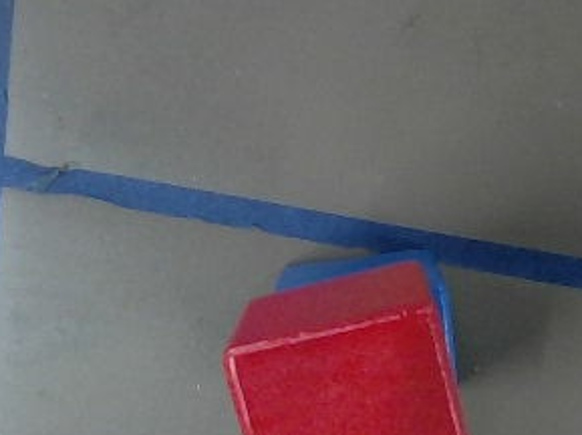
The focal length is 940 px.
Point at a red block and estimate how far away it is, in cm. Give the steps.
Position in the image: (341, 375)
Edges: (243, 428), (454, 378)
Span in pixels = √((454 - 243)² + (428 - 378)²) = 217 px
Actual span ≈ 4.9 cm
Depth = focal length × actual span / span in pixels = 940 × 4.9 / 217 = 21.2 cm
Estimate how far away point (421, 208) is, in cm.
29.3
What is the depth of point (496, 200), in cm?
29.1
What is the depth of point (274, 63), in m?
0.28
